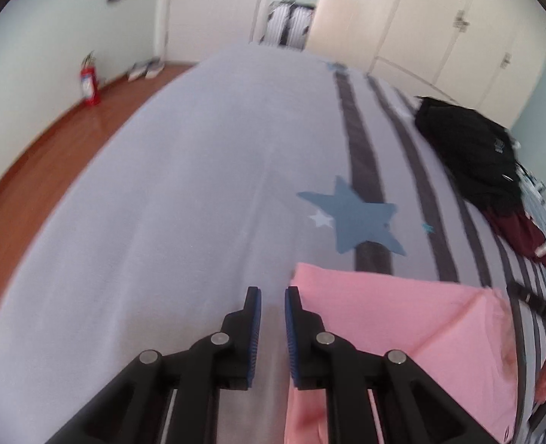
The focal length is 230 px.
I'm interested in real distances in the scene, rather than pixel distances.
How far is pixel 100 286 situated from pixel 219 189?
0.12 meters

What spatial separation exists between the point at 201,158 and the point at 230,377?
7.21 inches

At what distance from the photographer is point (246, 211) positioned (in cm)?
17.6

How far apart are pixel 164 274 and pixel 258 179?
0.11 m

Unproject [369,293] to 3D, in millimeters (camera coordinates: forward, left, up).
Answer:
(150, -68, -50)

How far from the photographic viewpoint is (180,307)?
12.3cm

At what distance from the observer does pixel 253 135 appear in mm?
238

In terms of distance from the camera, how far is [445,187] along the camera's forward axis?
10.94 inches

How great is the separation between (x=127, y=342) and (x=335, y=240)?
0.16 metres

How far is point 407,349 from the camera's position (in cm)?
12.8

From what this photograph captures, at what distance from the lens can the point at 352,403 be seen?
4.5cm

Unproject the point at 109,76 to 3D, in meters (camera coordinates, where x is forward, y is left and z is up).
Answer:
(1.188, 1.232, 1.117)

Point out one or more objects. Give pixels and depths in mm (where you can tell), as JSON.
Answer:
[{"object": "striped bed", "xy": [185, 210], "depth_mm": 165}, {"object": "pink garment", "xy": [394, 314], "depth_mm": 143}, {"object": "red fire extinguisher", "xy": [88, 83]}]

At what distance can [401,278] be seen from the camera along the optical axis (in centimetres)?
16.3

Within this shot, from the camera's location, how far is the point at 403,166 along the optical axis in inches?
10.84

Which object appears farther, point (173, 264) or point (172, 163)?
point (172, 163)

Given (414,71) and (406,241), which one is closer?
(406,241)

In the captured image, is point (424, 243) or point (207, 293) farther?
point (424, 243)
